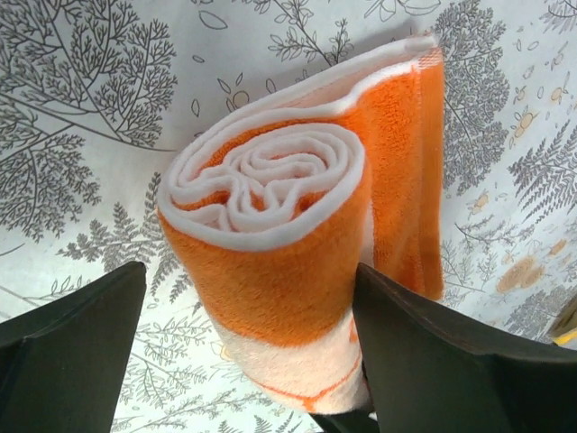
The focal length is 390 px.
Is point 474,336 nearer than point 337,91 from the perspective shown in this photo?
Yes

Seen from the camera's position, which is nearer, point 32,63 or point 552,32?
point 32,63

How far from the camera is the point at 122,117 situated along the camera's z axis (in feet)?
0.456

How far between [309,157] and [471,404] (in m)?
0.085

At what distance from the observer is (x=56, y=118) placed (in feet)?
0.420

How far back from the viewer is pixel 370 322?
0.419 feet

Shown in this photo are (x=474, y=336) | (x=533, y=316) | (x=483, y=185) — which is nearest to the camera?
(x=474, y=336)

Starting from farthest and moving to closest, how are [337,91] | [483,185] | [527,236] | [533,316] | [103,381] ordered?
[533,316], [527,236], [483,185], [337,91], [103,381]

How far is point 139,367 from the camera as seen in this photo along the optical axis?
217 mm

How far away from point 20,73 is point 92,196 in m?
0.051

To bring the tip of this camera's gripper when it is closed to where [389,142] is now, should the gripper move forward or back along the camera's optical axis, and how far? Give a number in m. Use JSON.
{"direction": "forward", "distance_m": 0.038}

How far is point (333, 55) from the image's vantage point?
0.554ft

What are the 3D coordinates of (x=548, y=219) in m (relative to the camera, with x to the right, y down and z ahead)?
(0.231, 0.003, 0.367)

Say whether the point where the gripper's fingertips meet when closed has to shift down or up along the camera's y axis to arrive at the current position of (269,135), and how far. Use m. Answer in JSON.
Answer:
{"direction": "up", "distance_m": 0.051}

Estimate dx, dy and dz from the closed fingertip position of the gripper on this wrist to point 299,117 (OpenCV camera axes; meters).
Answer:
(0.020, -0.059, 0.002)

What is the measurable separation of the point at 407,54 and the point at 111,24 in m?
0.125

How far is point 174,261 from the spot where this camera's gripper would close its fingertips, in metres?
0.056

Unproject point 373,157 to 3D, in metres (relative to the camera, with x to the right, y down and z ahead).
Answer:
(0.039, -0.027, 0.184)

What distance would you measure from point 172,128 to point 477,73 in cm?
16.7

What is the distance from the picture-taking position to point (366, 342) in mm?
131

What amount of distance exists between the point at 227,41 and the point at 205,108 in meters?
0.026

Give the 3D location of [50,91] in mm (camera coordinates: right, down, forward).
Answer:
(-80, -42, 123)

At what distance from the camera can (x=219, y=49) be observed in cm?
14.3

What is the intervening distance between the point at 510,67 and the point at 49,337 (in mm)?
256

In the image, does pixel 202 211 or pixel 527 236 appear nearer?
pixel 202 211

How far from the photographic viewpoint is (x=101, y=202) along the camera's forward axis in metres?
0.153

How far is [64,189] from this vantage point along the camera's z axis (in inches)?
5.60
